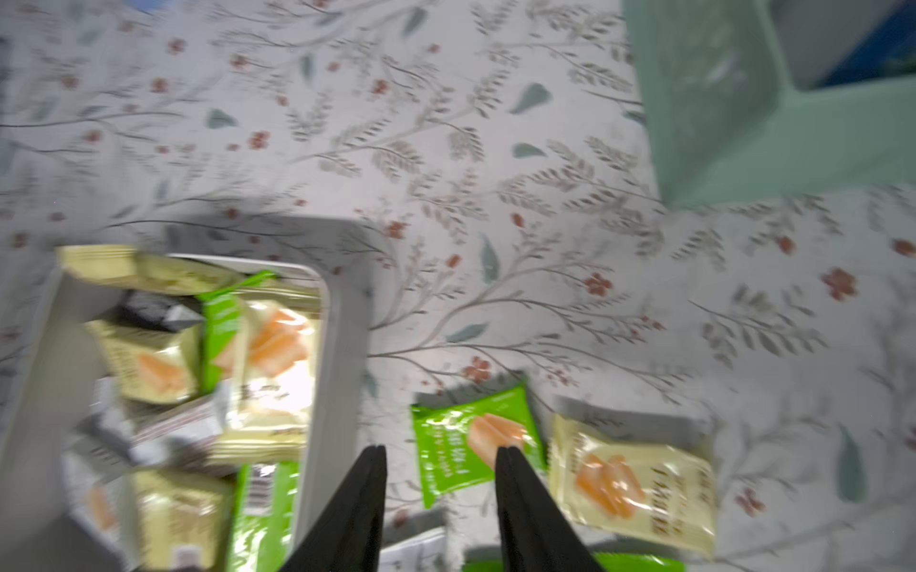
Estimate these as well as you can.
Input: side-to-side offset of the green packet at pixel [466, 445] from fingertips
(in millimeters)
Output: 12 mm right
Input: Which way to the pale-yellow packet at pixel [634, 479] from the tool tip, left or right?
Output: right
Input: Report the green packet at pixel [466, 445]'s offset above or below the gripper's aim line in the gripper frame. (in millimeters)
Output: 75 mm down
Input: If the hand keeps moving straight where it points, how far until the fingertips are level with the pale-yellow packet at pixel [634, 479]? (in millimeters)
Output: 46 mm
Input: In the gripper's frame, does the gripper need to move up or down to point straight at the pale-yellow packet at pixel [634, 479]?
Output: down
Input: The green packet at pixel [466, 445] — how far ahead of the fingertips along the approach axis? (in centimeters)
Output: 6.4 cm
